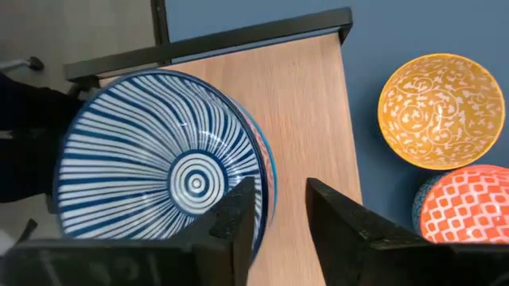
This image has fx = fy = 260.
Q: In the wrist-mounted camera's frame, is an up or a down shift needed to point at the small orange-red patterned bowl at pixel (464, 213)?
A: Shift down.
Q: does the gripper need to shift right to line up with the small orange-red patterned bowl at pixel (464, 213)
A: Yep
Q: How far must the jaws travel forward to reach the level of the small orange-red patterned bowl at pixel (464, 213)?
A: 0.159 m.
